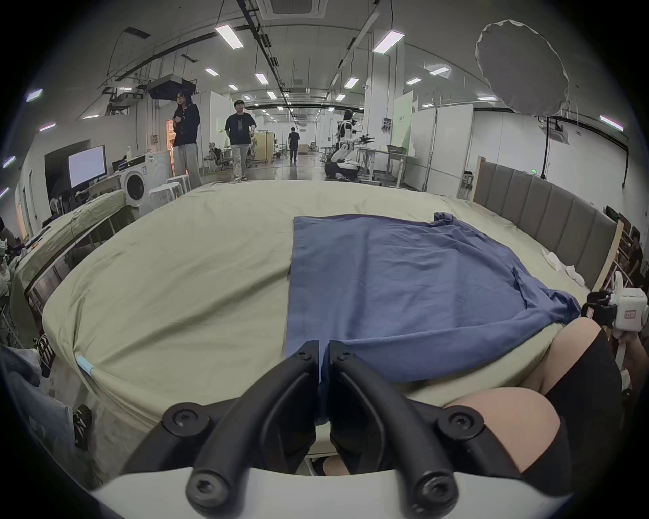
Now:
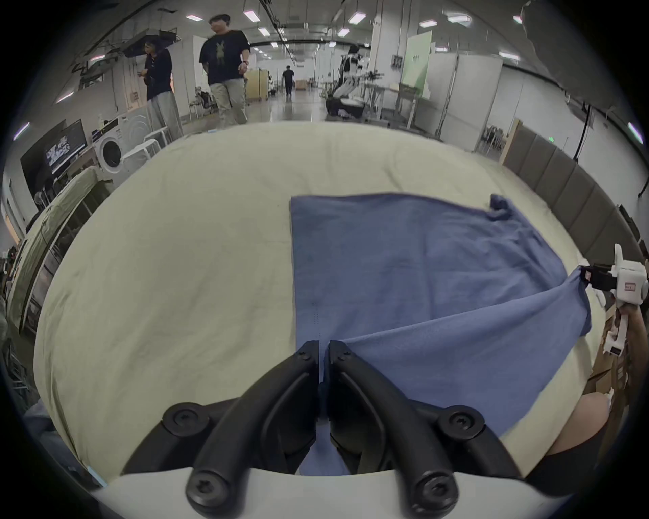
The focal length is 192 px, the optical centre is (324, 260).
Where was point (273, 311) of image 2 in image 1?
[285, 249]
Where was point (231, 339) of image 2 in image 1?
[263, 257]
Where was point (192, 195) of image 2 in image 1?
[233, 214]
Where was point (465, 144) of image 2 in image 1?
[446, 193]
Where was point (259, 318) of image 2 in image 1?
[278, 251]
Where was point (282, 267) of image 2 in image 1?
[290, 238]
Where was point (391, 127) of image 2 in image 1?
[382, 185]
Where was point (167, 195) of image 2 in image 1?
[213, 213]
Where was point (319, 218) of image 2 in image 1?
[311, 223]
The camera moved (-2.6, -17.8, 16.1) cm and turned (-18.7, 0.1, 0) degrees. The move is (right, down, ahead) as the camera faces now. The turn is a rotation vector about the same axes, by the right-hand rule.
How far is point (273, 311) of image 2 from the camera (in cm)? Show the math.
In image 1: (285, 249)
Lens distortion: small
With the camera's turn undone = (285, 249) rotated by (18.7, -0.1, 0) degrees = (282, 182)
Parallax in y = 182 - 311 = -129 px
Pixels from centre = 182 - 260 = -78 px
Depth = (focal length · move down - pixels from centre · move ahead) / parallax = (192 · (-17.8) - (-78) · 16.1) / (-129) = (-3417.6 - (-1255.8)) / (-129) = -2161.8 / (-129) = 16.8 cm
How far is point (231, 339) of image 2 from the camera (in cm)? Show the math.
In image 1: (263, 257)
Lens distortion: too large to triangulate
Depth ≈ 14.6 cm
